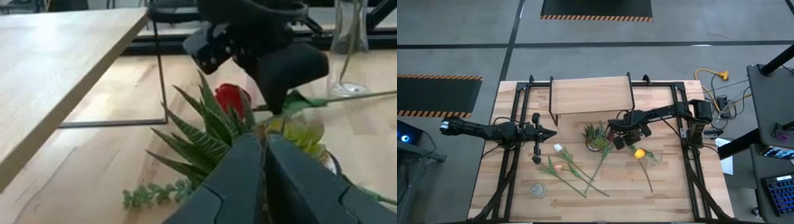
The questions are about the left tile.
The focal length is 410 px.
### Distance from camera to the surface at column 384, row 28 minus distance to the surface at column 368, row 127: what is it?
0.280 m.

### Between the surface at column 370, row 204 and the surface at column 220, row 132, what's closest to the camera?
The surface at column 370, row 204.

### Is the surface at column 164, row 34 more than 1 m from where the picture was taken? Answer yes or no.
No.

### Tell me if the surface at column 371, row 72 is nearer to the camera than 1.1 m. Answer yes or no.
Yes.

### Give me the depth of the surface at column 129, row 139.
0.537 m.

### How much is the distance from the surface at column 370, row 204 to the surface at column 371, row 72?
0.626 m.

